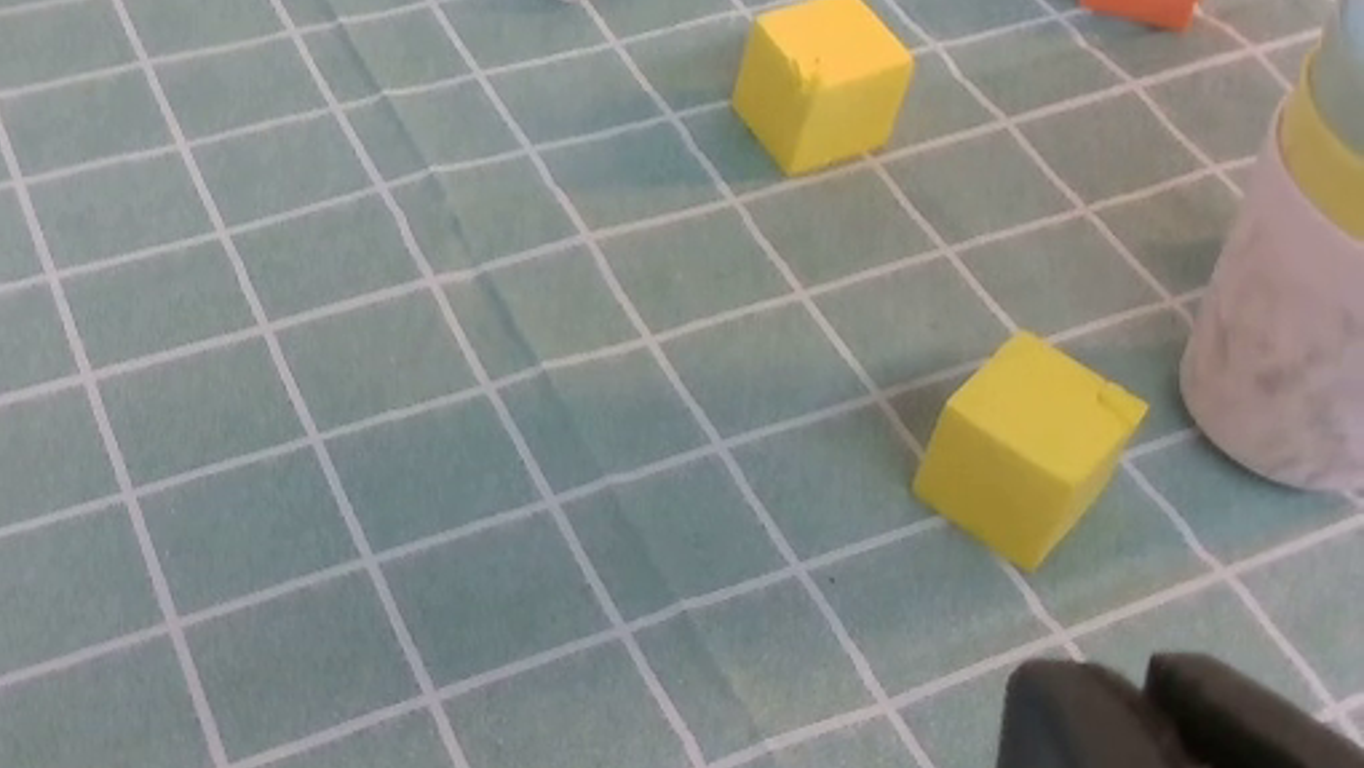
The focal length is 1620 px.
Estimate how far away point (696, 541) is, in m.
0.396
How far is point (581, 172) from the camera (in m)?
0.480
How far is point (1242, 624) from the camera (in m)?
0.389
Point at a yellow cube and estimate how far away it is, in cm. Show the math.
Pixel: (1028, 442)
Endpoints: (969, 530), (1078, 365)
Span in the image = √((1078 - 969)² + (530 - 365)²) = 198 px
Physical span ≈ 4.7 cm
Depth = focal length · physical span / span in the image = 1620 · 4.7 / 198 = 38.5 cm
